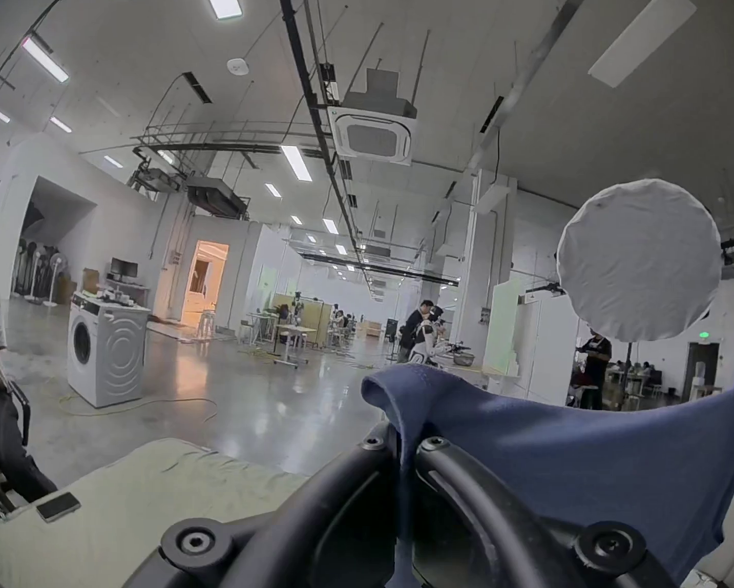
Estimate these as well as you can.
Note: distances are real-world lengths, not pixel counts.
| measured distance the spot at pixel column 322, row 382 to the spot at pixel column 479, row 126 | 5518 mm. |
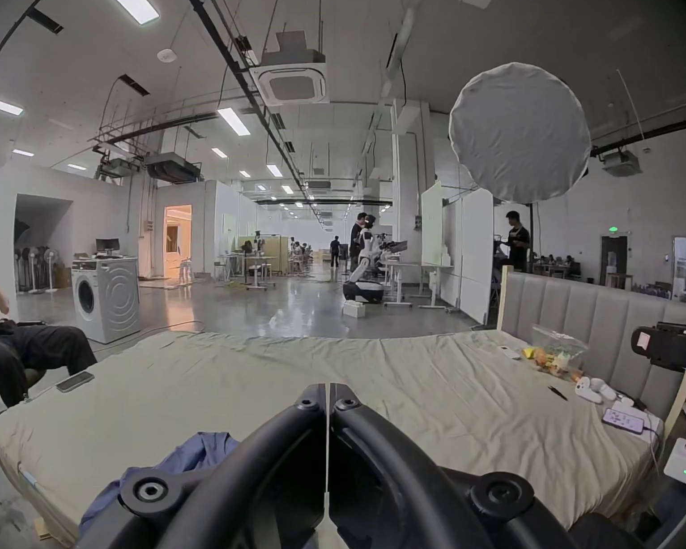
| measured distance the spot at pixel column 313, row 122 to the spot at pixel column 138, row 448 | 8290 mm. |
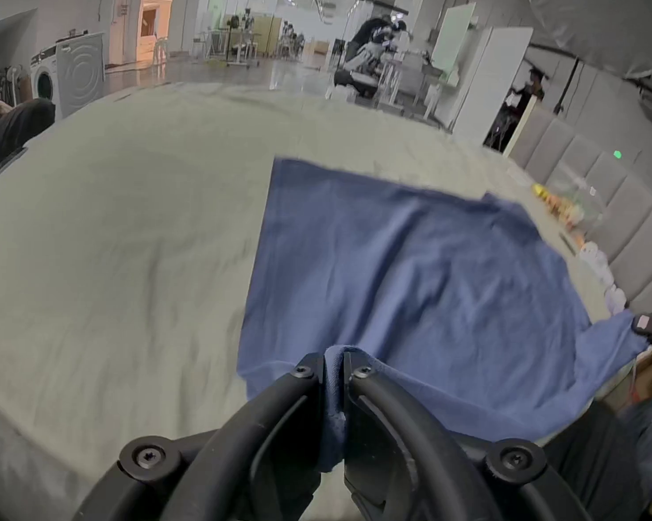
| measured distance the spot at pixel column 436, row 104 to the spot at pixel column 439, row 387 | 4768 mm. |
